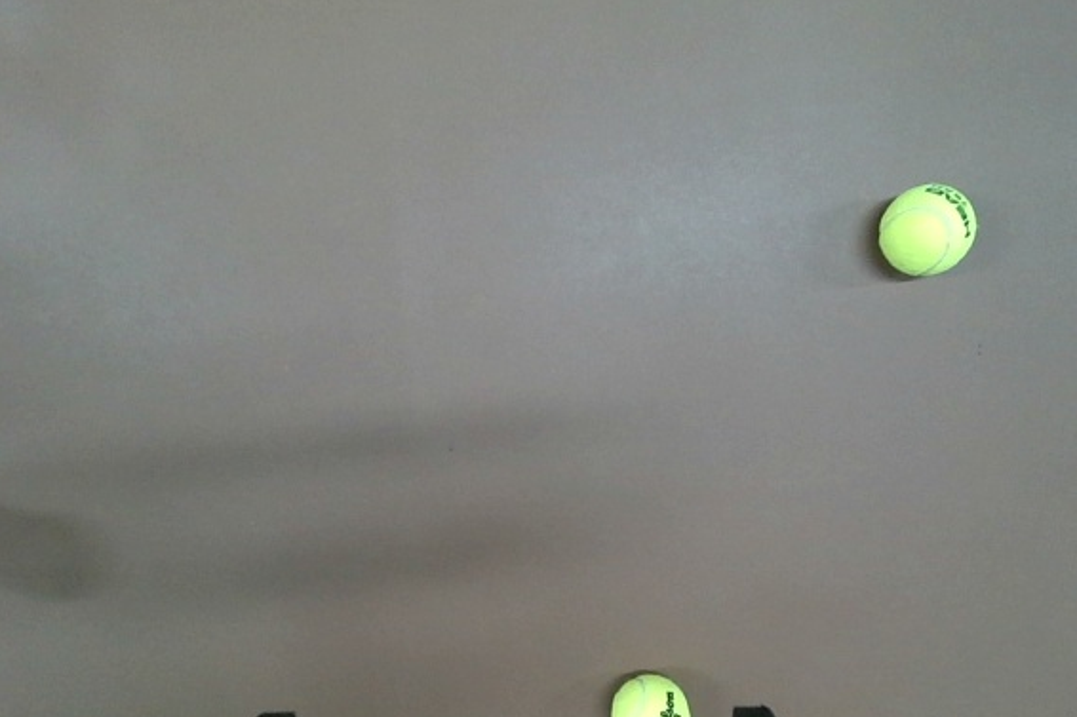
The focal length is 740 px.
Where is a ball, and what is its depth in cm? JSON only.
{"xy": [927, 229], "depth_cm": 52.8}
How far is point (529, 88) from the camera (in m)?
0.568
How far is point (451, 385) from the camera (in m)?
0.618
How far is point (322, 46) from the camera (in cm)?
56.4
